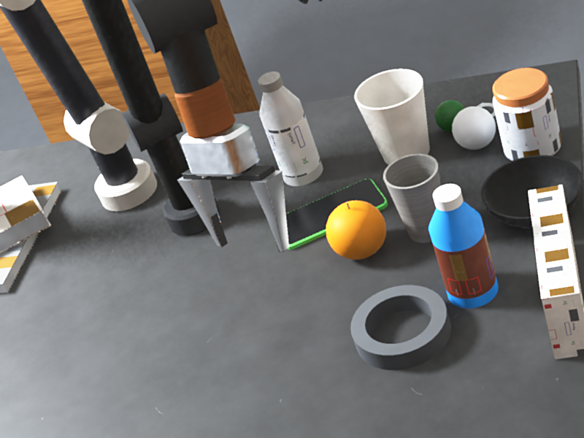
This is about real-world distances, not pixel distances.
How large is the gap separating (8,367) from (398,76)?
63.3 centimetres

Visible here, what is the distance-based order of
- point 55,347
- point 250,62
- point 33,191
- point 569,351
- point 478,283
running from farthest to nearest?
point 250,62
point 33,191
point 55,347
point 478,283
point 569,351

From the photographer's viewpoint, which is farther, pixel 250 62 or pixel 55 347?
pixel 250 62

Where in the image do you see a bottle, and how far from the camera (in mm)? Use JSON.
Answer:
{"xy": [288, 132], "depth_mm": 1507}

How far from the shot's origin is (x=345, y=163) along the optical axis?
157.0 cm

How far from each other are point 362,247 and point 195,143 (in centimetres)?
38.7

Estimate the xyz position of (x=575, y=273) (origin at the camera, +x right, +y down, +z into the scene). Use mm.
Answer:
(285, 55, 1145)

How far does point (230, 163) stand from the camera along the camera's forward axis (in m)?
1.015

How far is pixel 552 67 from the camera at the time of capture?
1.603 metres

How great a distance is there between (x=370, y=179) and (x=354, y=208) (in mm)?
161

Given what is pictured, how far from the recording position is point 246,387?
1.287 metres

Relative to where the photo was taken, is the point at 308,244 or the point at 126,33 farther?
the point at 308,244

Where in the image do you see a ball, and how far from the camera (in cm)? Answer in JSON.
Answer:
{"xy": [447, 114], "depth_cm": 152.5}

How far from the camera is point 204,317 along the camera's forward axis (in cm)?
140.3

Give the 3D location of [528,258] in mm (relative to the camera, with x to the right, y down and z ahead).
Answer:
(273, 45, 1316)

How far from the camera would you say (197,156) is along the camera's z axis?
1.040 meters

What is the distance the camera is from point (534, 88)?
1390 mm

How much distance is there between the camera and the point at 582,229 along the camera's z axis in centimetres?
132.6

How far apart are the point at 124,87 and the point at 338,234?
0.320 metres
